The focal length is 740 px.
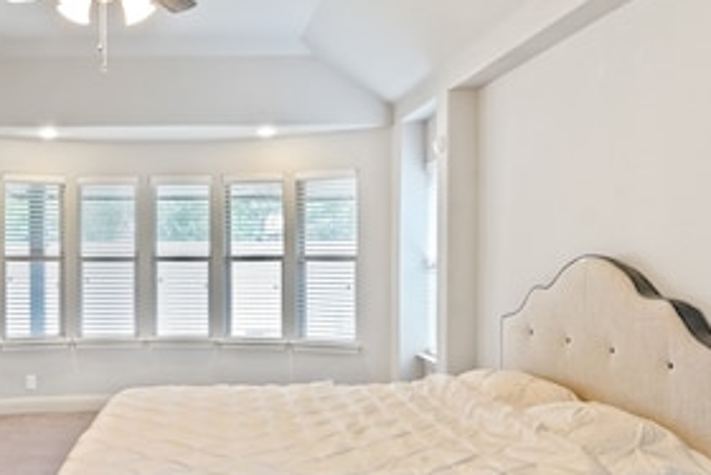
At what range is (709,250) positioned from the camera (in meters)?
2.90

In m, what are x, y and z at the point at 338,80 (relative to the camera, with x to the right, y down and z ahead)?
(-0.17, -1.26, 6.10)

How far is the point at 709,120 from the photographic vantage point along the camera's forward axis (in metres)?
2.90

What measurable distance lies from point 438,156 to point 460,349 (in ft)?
4.19

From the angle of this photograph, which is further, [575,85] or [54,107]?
[54,107]

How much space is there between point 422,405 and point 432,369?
6.63ft

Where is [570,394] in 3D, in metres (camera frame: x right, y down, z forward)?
(0.90, 0.69, 3.47)

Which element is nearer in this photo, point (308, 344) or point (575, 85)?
point (575, 85)

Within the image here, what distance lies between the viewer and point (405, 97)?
5849mm

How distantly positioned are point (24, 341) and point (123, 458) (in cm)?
396

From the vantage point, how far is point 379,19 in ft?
15.7

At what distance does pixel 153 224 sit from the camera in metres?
6.33

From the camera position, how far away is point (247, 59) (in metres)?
5.92

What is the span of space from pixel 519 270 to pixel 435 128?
1.49m

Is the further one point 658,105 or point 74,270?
point 74,270

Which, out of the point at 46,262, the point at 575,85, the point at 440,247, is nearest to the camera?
the point at 575,85

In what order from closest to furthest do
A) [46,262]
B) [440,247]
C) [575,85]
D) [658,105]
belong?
[658,105] < [575,85] < [440,247] < [46,262]

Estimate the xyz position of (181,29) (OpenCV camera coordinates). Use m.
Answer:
(-1.27, -1.50, 5.25)

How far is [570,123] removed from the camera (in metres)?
3.86

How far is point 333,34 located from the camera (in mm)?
5383

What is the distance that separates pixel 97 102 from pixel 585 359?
4.05 metres

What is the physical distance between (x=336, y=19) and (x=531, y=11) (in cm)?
169

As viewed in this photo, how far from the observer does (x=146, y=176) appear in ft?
20.8
